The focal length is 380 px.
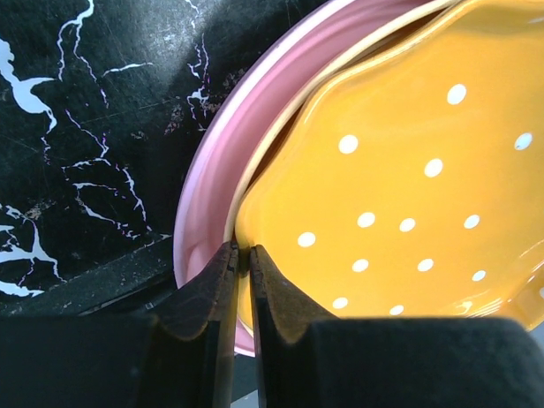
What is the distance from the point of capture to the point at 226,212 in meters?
0.136

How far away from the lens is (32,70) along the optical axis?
112 mm

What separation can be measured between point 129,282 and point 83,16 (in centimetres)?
11.4

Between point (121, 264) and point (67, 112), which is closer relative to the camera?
point (67, 112)

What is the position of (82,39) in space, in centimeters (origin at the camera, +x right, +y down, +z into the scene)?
(-5.8, -5.1, 11.4)

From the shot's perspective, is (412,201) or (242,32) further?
(412,201)

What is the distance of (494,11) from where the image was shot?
0.125 m

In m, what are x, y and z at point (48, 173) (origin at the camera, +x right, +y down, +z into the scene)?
(-0.079, -0.011, 0.130)

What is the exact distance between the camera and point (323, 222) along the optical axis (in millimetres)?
161

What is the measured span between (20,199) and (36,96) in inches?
1.52

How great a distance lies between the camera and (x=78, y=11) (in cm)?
11.0

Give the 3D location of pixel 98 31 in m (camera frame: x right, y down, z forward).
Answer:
(-0.054, -0.054, 0.115)

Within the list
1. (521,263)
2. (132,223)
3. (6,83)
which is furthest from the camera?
(521,263)

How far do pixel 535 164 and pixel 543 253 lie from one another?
0.064 meters

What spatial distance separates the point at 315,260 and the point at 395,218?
0.039 metres

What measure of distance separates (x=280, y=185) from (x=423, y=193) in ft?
0.218

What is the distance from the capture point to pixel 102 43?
0.117 m

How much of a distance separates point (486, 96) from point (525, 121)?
0.087 feet

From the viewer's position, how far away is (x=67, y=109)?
12.2 centimetres

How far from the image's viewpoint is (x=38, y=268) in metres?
0.148

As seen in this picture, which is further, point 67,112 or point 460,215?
point 460,215

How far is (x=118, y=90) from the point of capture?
0.126 metres

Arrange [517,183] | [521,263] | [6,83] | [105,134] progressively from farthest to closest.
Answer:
[521,263]
[517,183]
[105,134]
[6,83]
